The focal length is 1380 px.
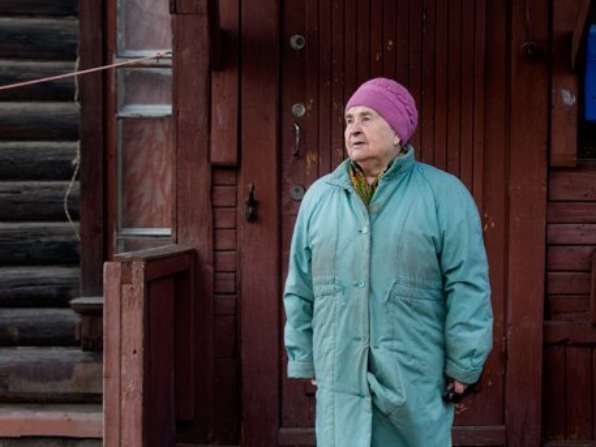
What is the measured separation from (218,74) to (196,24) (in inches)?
10.2

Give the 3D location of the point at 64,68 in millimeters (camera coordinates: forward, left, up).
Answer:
(8142, 1354, 896)

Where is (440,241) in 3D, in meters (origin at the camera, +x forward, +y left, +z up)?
(4.54, -0.47, -0.06)

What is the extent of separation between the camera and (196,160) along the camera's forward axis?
611cm

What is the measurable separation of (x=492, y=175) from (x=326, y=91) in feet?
2.67

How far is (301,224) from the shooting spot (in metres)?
4.70

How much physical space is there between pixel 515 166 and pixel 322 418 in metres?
1.89

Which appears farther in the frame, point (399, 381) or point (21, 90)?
point (21, 90)

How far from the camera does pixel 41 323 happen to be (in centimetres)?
808

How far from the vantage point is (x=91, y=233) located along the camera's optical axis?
8.07m

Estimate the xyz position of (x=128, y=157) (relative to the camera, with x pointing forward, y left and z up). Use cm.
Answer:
(830, 101, 39)

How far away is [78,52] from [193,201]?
2.33m

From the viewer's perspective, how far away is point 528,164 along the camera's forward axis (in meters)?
6.01

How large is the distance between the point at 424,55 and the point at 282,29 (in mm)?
633

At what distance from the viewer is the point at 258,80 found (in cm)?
608

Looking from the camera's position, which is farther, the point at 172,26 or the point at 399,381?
the point at 172,26

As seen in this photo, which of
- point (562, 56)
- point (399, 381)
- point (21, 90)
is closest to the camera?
point (399, 381)

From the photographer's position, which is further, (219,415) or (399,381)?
(219,415)

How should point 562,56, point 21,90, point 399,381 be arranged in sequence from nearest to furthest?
1. point 399,381
2. point 562,56
3. point 21,90

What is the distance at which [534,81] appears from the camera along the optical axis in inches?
237

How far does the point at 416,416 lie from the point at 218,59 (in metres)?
2.14

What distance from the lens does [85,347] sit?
8017mm

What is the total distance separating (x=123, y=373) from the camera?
4726 millimetres
